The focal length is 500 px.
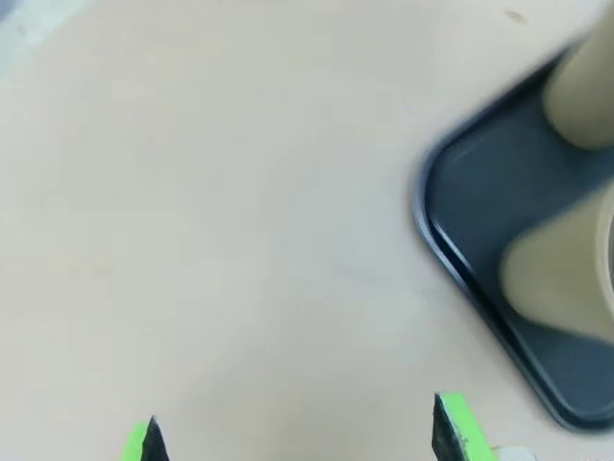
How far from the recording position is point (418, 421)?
0.318 meters

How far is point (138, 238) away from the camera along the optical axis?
33.5 centimetres

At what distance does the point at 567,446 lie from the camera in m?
0.313

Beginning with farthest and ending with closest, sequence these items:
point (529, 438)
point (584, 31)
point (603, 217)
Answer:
point (584, 31)
point (529, 438)
point (603, 217)

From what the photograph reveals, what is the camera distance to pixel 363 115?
13.60 inches

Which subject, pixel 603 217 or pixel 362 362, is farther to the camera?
pixel 362 362

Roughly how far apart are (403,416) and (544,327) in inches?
4.58

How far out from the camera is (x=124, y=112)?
0.347 metres

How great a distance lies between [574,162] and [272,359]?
10.31 inches

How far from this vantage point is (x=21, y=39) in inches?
51.75

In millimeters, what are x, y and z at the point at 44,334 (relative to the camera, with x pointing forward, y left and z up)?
(324, 190, -75)

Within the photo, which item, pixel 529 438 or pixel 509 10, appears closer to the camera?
pixel 529 438

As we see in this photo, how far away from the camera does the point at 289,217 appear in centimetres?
33.6

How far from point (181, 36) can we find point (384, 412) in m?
0.310

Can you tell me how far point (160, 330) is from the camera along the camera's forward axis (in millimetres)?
326

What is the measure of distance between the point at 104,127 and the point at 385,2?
0.234 metres

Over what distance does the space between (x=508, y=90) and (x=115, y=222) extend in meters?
0.302

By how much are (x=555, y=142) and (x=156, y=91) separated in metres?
0.297

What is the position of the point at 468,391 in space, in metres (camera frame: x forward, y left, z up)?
(0.320, -0.111, -0.110)

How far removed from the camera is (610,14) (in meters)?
0.225

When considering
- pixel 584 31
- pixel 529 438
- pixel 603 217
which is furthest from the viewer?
pixel 584 31

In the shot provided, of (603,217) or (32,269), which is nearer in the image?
(603,217)

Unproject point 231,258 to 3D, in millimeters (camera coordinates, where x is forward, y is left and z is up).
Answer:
(333, 51, -19)
